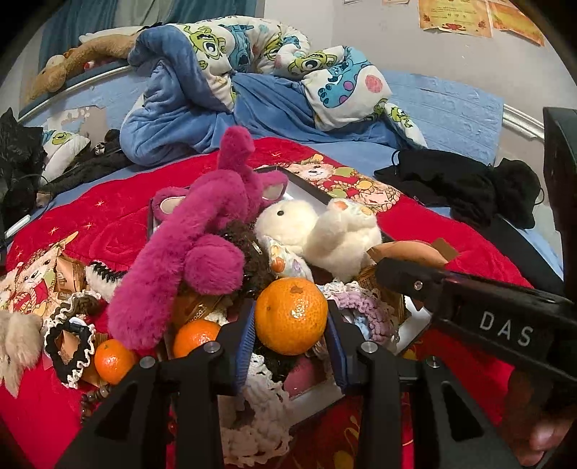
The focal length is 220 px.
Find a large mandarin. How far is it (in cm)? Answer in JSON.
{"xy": [291, 316], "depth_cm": 9.6}
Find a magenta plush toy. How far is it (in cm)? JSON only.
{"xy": [202, 245], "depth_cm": 12.9}
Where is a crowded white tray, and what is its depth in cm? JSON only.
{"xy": [317, 397], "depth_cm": 11.2}
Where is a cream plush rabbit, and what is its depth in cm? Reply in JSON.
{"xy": [317, 235], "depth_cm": 15.7}
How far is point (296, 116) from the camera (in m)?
0.730
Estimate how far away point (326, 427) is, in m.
0.103
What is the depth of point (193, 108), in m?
0.598
